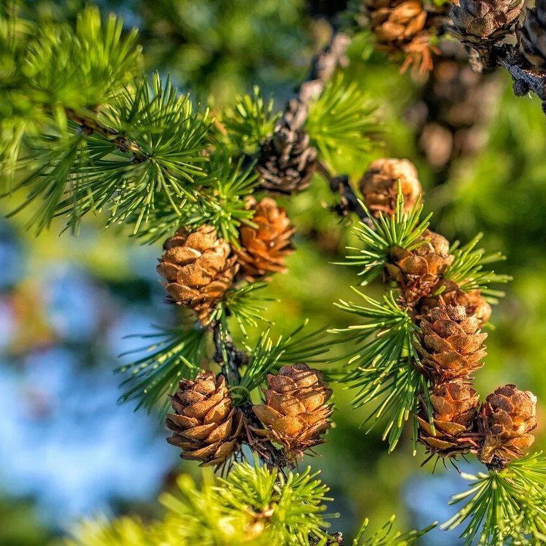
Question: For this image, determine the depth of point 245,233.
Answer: Roughly 0.225 m.

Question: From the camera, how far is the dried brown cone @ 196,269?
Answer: Roughly 0.208 m.

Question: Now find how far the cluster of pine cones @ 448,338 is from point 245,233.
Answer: Roughly 0.065 m.

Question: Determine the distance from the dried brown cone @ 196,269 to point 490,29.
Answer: Roughly 0.090 m.

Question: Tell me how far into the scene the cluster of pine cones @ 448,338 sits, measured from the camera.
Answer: Roughly 0.194 m.

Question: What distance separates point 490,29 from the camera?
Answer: Roughly 0.194 m.

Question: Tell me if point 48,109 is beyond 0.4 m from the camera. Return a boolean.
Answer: False

